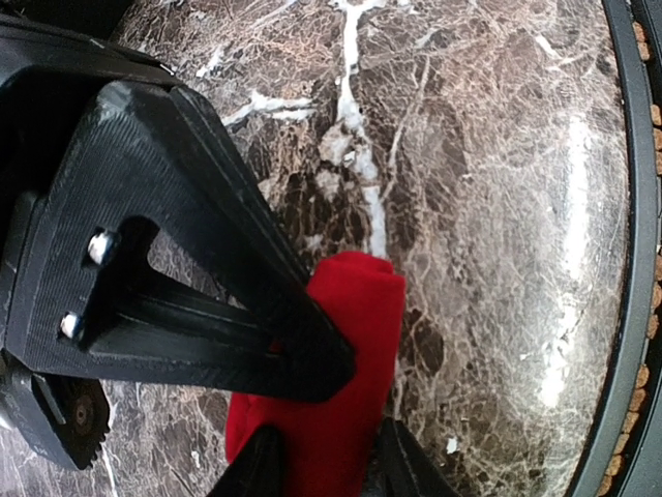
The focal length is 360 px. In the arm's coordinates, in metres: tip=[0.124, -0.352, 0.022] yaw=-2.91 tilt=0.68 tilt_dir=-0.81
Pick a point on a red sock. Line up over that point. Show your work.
Red sock: at (329, 435)
Going straight down, the gripper lands at: (329, 435)
Offset right in the image ≈ 0.001 m
Offset up in the image ≈ 0.002 m
Image right, in the arm's axes = (cos(yaw), sin(yaw)) = (cos(-2.91), sin(-2.91)) = (-0.973, -0.230)
Image up, in the arm's axes = (-sin(yaw), cos(yaw)) = (0.230, -0.973)
Move = offset right * image right + offset up * image up = 0.001 * (-0.973, -0.230) + 0.002 * (0.230, -0.973) = (-0.001, -0.002) m
Target = tip + move = (0.124, -0.352) + (-0.001, -0.002) = (0.123, -0.354) m
Length of the move = sqrt((-0.001)^2 + (-0.002)^2) = 0.002 m
Lined up before the move (within 0.02 m)? 0.002 < 0.02, so yes
